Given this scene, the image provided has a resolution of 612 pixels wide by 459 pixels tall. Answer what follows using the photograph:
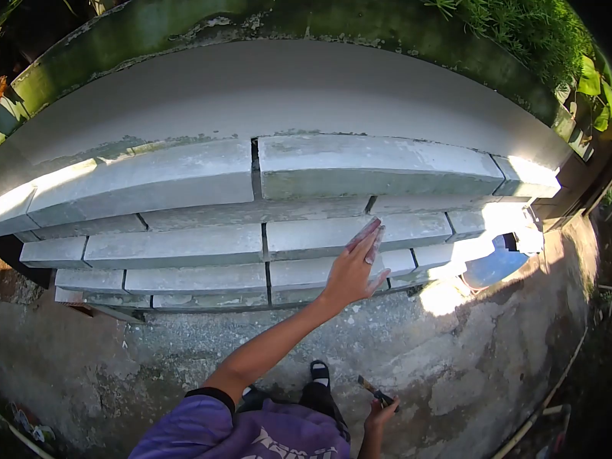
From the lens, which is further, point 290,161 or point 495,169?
point 495,169

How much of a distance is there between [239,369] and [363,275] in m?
0.28

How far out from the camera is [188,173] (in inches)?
12.95

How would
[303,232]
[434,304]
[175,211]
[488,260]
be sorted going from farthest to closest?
[434,304]
[488,260]
[303,232]
[175,211]

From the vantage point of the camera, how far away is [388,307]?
1.57 m

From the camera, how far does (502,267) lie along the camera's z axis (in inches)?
48.27

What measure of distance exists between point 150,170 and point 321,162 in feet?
0.95

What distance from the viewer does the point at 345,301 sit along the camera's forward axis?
42.3 centimetres

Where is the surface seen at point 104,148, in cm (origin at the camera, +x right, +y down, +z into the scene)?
(-38.3, -15.9, 30.5)

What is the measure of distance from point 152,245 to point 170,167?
31.7cm

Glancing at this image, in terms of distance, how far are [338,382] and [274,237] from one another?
1.24 m

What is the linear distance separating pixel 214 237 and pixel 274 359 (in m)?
0.34

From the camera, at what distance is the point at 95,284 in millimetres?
672

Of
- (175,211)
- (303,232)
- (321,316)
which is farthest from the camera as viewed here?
(303,232)

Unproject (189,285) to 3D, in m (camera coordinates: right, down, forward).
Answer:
(-0.426, 0.205, 0.769)

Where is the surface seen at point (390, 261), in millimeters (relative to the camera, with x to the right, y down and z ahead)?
(344, 130, 910)

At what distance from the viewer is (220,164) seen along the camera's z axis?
13.45 inches

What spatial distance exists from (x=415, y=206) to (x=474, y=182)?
0.24 metres

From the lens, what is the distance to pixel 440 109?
18.54 inches

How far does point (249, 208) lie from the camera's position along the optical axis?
1.813 ft

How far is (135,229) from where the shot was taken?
541mm

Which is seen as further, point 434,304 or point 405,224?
point 434,304

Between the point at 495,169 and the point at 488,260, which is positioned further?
the point at 488,260
